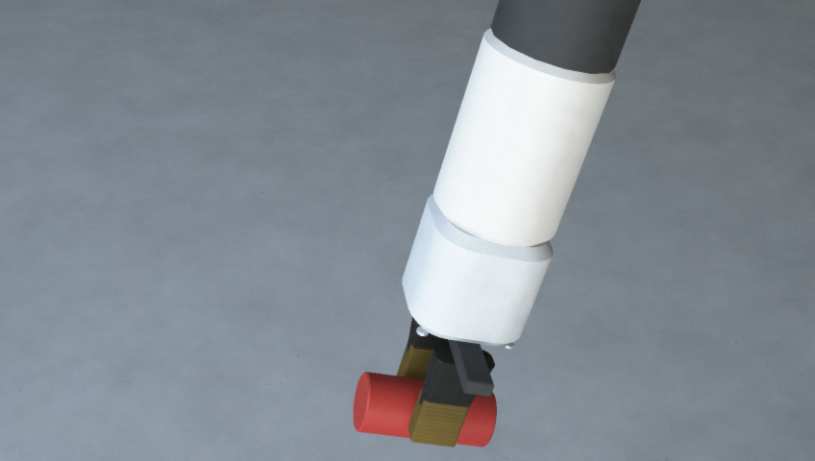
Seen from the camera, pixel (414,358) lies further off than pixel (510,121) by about 0.090 m.
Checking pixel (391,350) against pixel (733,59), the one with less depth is pixel (391,350).
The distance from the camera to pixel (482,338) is 0.415 m.
